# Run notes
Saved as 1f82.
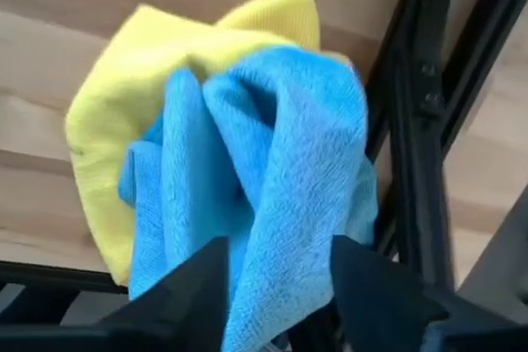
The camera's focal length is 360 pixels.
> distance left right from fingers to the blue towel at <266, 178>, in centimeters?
Left by 0.4 centimeters
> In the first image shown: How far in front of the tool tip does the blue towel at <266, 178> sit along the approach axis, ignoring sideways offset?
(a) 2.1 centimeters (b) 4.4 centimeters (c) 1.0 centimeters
b
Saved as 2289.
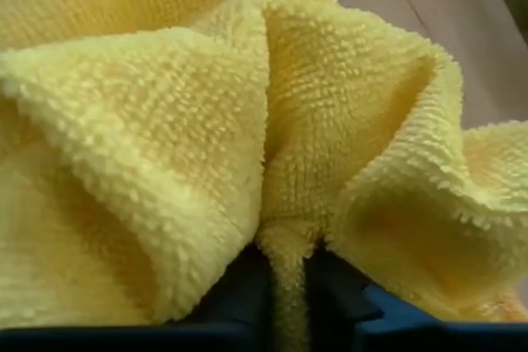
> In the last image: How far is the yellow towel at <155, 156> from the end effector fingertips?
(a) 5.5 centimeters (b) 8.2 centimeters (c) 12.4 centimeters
a
